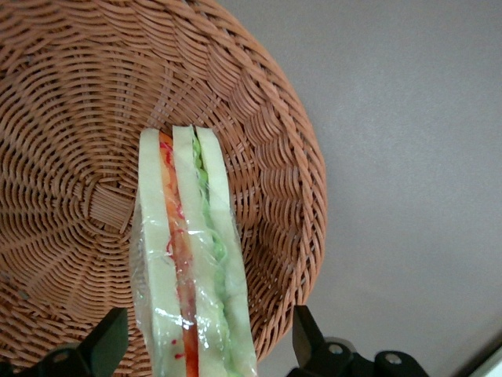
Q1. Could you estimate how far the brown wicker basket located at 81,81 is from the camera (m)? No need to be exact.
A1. That's 0.20 m.

